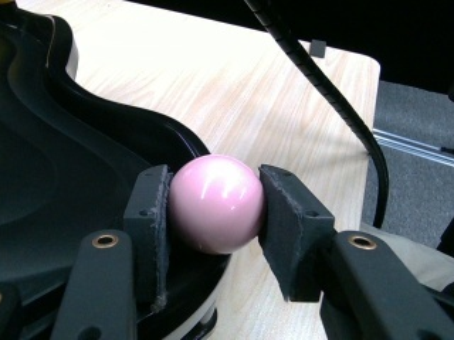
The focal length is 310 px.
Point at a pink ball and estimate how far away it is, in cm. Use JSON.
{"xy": [214, 194], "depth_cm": 8.9}
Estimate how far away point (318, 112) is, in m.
0.340
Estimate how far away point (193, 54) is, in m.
0.416
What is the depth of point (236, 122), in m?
0.326
